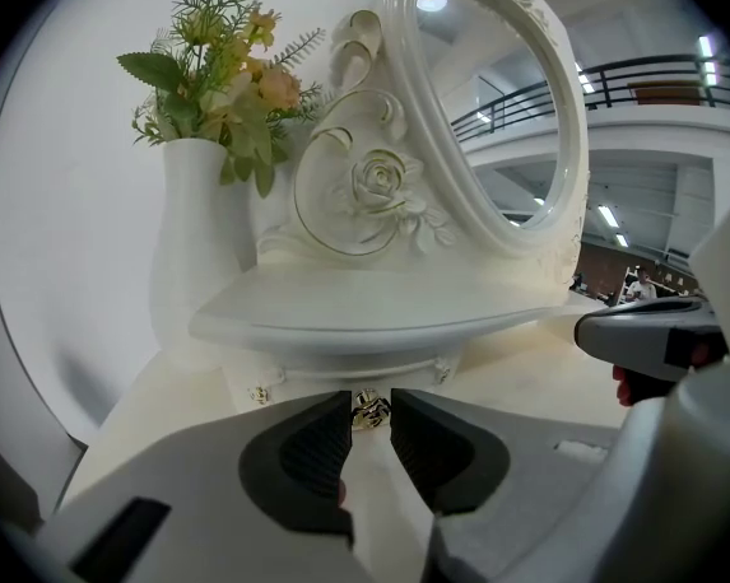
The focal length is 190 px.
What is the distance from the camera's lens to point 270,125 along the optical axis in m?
0.131

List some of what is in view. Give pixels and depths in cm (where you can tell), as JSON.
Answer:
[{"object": "raised shelf", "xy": [373, 311], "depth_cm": 10.7}, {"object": "white vase", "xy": [201, 247], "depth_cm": 12.9}, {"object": "gold drawer knob", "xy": [371, 410]}]

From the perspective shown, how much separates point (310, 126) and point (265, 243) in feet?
0.420

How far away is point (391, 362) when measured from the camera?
0.381ft

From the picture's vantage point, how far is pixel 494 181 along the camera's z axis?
3.063 metres

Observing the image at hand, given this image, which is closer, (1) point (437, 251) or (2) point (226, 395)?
(2) point (226, 395)

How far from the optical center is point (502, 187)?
3.067 meters

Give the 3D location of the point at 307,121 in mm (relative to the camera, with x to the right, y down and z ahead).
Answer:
(-59, -169, 151)

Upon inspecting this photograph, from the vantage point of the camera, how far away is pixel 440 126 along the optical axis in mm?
167

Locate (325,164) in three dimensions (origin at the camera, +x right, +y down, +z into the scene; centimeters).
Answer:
(-3.9, -12.2, 16.5)

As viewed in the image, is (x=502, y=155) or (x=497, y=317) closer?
(x=497, y=317)

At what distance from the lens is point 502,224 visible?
0.763 ft

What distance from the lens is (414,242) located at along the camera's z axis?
0.223 m

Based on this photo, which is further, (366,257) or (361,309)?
(366,257)

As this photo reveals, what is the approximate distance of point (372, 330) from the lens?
0.087 meters

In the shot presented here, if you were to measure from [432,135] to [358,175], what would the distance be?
0.327 feet

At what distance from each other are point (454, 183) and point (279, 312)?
227mm

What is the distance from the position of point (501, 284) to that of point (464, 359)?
0.493 feet
